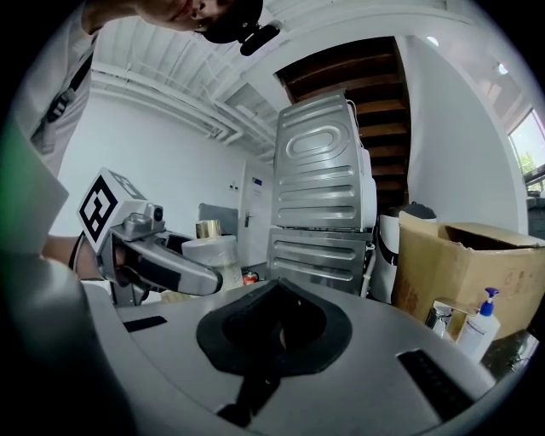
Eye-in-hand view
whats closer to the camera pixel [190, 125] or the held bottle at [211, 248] The held bottle at [211, 248]
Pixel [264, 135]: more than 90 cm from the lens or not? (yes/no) Yes
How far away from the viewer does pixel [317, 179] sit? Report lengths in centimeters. 59 cm
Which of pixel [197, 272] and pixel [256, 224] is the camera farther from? Pixel [256, 224]
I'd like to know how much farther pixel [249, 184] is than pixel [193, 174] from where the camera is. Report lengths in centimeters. 86 cm
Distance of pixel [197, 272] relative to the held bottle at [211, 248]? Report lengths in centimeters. 3 cm
